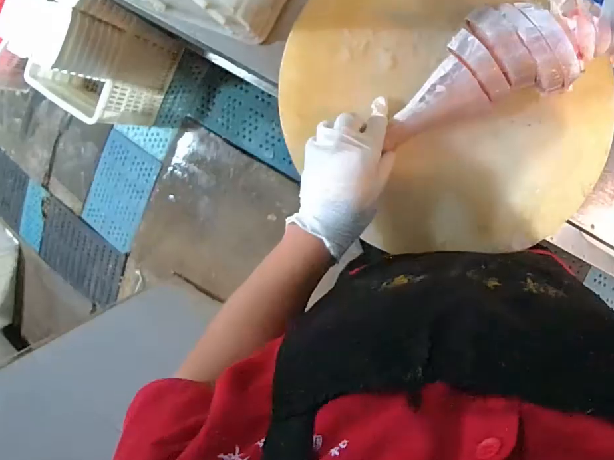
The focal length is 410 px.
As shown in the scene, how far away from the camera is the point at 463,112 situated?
15.56 inches

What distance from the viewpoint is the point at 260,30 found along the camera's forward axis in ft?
1.498

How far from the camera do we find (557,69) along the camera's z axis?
13.77 inches

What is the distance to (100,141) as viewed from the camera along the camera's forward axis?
1.472m

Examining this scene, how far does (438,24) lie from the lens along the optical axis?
1.323 ft

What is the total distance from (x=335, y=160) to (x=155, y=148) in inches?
47.41

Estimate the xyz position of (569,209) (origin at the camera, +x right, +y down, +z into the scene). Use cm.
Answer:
(30.4, -1.8, 40.8)

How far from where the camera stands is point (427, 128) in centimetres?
40.5

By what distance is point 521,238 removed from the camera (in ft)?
1.373

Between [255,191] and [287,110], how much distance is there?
37.26 inches

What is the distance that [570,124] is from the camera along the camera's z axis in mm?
394

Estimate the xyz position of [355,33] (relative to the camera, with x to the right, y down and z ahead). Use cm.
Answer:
(4.6, -21.9, 41.9)

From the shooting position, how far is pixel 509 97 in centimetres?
38.0

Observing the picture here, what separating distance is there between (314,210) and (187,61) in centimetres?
117.6

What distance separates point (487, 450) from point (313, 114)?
38.2 cm

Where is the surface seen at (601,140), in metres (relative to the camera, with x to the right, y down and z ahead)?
(0.349, -0.103, 0.389)
